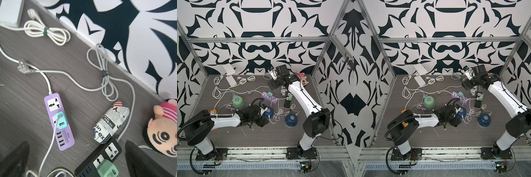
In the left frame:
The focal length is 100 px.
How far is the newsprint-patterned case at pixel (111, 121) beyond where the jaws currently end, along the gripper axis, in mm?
That'd be 184 millimetres.
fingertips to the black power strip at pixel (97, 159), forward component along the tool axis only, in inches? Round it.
Something like 5 inches.
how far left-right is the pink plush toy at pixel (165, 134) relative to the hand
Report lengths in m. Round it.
Roughly 0.26 metres to the right.
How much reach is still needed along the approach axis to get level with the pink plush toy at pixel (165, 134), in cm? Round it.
About 15 centimetres along the axis.
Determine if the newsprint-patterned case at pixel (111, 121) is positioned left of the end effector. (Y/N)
N
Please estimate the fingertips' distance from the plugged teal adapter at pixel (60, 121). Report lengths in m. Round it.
0.17 metres.
